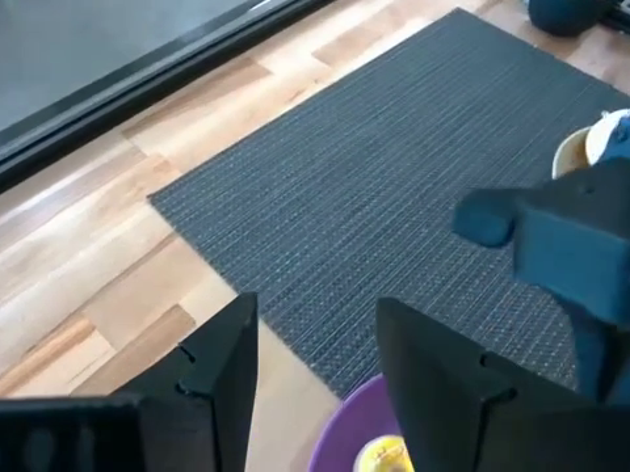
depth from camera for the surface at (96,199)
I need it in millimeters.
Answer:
349
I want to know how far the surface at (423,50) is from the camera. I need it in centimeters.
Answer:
54.9
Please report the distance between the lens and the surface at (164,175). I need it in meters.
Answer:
0.375
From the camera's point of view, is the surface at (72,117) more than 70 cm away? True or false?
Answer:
False
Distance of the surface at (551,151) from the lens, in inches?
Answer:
18.7
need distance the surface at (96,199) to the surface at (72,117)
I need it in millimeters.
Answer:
91
